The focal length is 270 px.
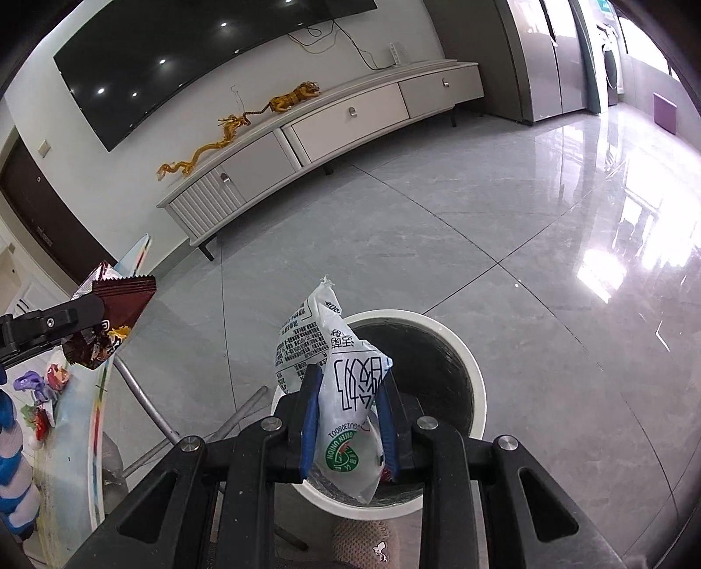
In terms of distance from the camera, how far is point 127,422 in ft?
2.558

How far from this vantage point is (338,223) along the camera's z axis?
972 millimetres

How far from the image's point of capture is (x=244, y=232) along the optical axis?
4.058 ft

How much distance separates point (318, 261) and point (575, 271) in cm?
78.6

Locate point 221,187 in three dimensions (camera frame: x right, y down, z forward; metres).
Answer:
(-0.543, -0.514, 1.012)

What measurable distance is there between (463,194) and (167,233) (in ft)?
5.017

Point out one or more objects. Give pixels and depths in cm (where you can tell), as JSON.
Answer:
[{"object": "bin", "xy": [478, 394], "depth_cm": 23.5}, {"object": "brown wrapper", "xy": [127, 298]}]

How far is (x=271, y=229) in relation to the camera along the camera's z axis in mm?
1146

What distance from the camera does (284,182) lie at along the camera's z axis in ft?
3.687

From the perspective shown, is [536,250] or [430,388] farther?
[536,250]

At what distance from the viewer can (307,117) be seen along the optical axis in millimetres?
952

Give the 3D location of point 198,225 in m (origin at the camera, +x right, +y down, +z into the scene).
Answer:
(-0.681, -0.371, 1.078)

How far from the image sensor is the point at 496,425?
416 mm

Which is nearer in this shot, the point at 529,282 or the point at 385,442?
the point at 385,442

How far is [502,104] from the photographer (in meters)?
1.029

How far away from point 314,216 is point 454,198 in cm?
56.1

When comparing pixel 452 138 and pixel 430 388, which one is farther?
pixel 452 138

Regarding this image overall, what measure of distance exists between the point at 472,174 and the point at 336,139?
24.52 inches
